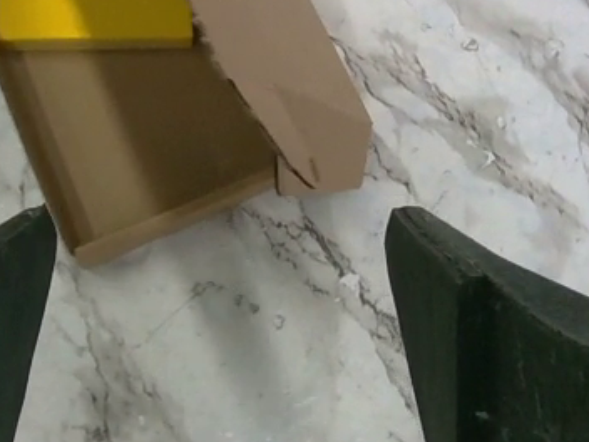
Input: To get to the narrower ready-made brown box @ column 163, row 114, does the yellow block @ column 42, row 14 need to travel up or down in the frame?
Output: Down
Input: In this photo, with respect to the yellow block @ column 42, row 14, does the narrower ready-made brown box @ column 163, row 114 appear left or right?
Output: Right
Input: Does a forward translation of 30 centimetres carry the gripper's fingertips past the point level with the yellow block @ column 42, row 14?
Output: Yes
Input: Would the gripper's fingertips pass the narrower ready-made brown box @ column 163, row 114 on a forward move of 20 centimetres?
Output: Yes
